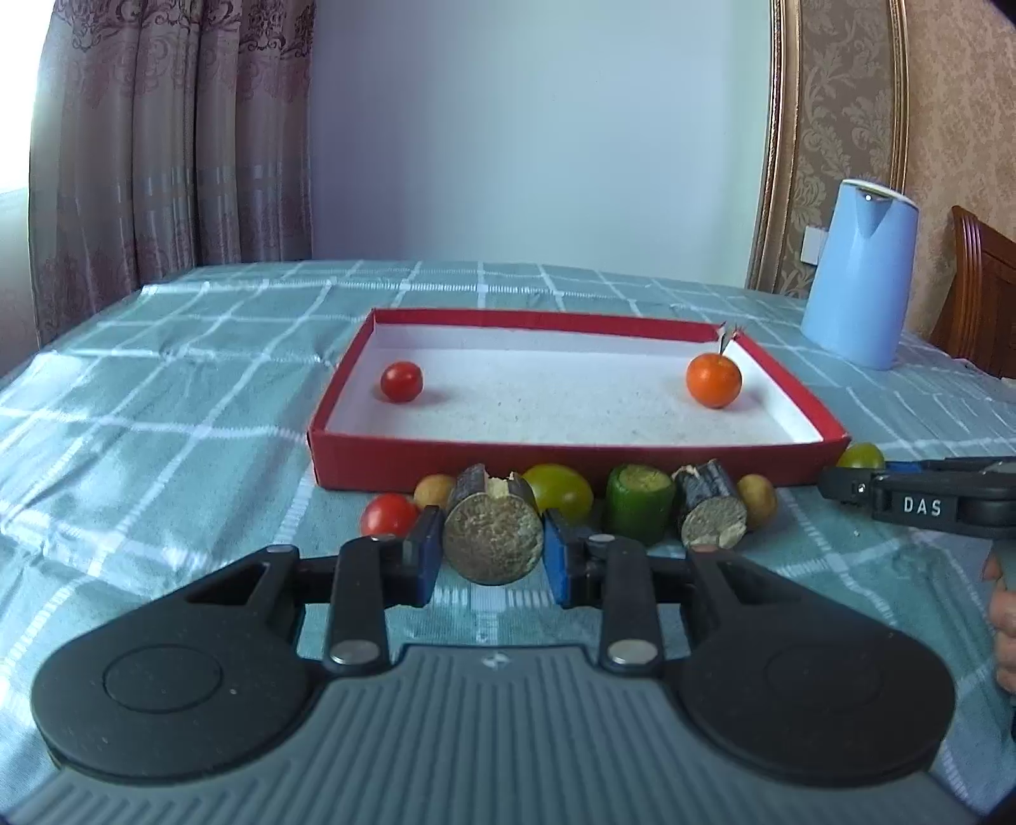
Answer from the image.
The estimated width of the red cherry tomato at pixel (400, 379) is 2.8 cm.
The actual distance between the green tomato at pixel (862, 456) and the red cherry tomato at pixel (400, 379) is close to 29.2 cm.
From the viewpoint of this photo, the green tomato at pixel (862, 456) is 21.3 cm away.
Between the red cherry tomato at pixel (400, 379) and the yellow fruit at pixel (756, 491), the one more in the foreground is the yellow fruit.
